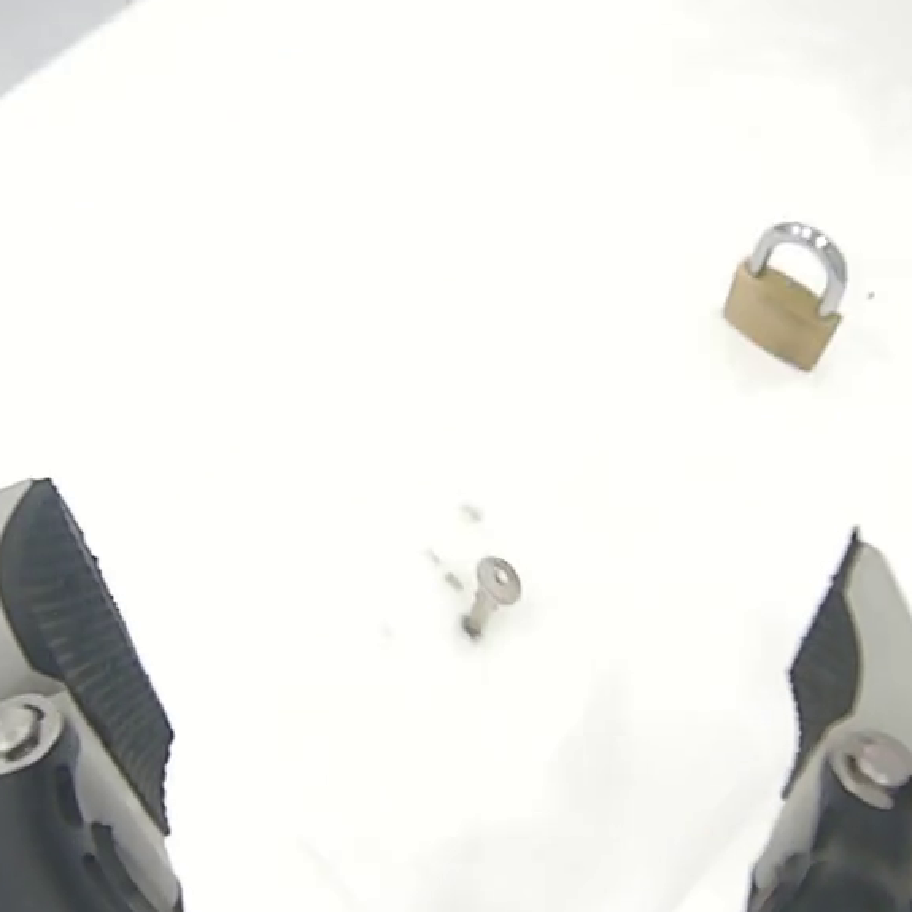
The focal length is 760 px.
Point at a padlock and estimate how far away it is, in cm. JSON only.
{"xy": [788, 302], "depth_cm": 28.9}
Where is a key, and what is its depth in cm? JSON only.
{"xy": [486, 591], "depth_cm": 28.9}
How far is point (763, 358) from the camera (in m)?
0.32
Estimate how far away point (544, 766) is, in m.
0.27
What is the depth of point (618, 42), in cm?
39.3
